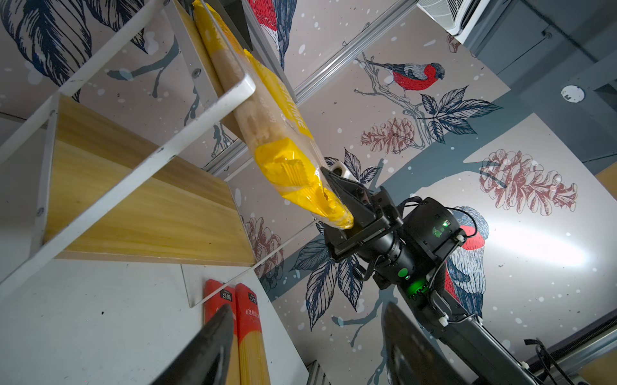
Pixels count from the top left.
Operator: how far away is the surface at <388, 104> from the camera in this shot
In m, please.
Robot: 0.721 meters.
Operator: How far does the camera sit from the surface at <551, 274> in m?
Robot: 0.583 meters.
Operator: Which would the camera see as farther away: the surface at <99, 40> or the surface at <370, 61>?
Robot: The surface at <370, 61>.
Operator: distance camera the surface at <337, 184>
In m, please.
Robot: 0.240 meters.
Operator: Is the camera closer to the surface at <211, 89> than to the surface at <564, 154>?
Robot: Yes.
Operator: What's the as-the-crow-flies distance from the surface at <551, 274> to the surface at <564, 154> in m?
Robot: 0.308 meters.
